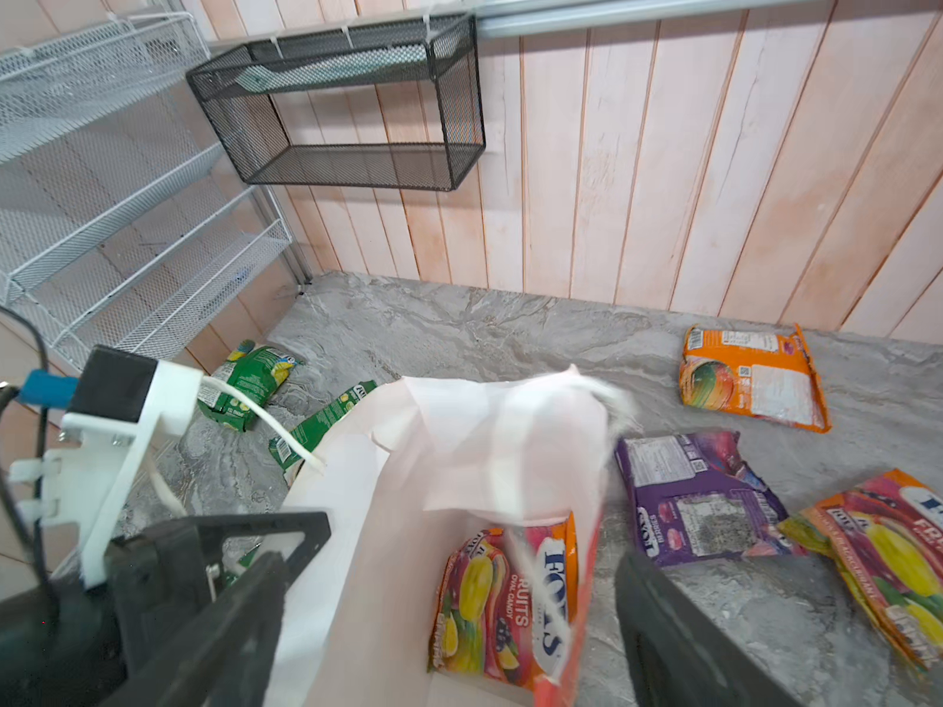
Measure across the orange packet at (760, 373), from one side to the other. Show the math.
Physical span ≈ 10.4 cm
Edges: (751, 416), (769, 333)
Apparent span = √((769 − 751)² + (416 − 333)²) = 85 px
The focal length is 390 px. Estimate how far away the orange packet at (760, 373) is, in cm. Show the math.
Depth = focal length × physical span / apparent span = 390 × 10.4 / 85 = 47.7 cm
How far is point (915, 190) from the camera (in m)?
0.409
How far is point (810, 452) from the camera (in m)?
0.437
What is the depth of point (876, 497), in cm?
37.1
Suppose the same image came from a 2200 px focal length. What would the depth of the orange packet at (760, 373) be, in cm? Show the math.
Depth = focal length × physical span / apparent span = 2200 × 10.4 / 85 = 269.2 cm
